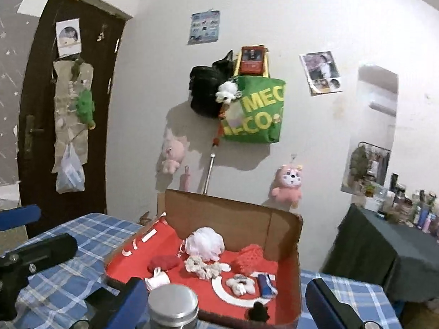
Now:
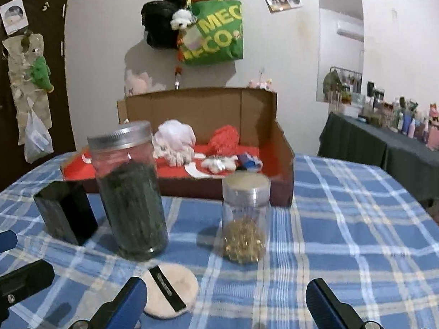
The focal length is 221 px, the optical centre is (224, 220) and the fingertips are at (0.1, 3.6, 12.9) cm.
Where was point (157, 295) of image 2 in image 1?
out of view
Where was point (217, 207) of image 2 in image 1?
out of view
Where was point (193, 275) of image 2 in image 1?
out of view
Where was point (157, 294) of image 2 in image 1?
out of view
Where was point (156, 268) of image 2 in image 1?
out of view
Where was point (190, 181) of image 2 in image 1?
[217, 316]
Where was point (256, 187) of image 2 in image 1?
out of view
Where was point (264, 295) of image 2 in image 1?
out of view
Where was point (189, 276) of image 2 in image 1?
out of view
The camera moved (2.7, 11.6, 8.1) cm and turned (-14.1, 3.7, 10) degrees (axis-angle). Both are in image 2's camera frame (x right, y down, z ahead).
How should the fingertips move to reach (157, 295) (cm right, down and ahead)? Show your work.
Match in image 1: out of view, so can't triangulate
Depth ~ 16.2 cm
Right of the camera ~ -5.3 cm
Down from the camera ~ 6.0 cm
Offset = (right, down, depth) - fingertips = (-5.3, 6.0, 16.2) - (0.1, 3.6, 12.9) = (-5.4, 2.4, 3.3) cm
If I closed now, would that point be between the fingertips? no
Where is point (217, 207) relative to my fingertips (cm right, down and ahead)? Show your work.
Match in image 1: out of view, so can't triangulate
Depth ~ 27.2 cm
Right of the camera = (x - centre x) * depth / focal length = (217 - 224) * 27.2 / 221 = -0.9 cm
Down from the camera = (y - centre y) * depth / focal length = (207 - 220) * 27.2 / 221 = -1.6 cm
Offset = (right, down, depth) - fingertips = (-0.9, -1.6, 27.2) - (0.1, 3.6, 12.9) = (-1.0, -5.2, 14.3) cm
If I closed now, would that point be between the fingertips? no
